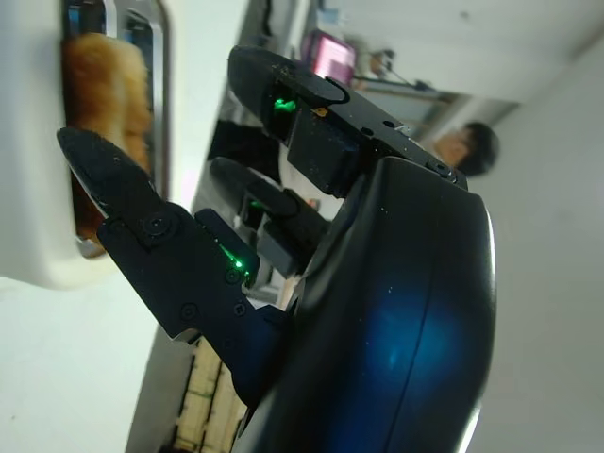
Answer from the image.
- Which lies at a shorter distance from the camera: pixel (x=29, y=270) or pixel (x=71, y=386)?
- pixel (x=29, y=270)
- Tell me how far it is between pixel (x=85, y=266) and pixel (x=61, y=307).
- 10.1 inches
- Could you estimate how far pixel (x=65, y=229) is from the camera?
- 5.3 inches
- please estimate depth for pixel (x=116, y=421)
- 20.0 inches
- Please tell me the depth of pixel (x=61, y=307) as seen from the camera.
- 13.1 inches
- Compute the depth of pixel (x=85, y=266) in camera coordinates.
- 5.9 inches
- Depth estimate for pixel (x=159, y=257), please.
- 2.9 inches
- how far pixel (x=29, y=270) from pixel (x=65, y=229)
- 0.9 inches
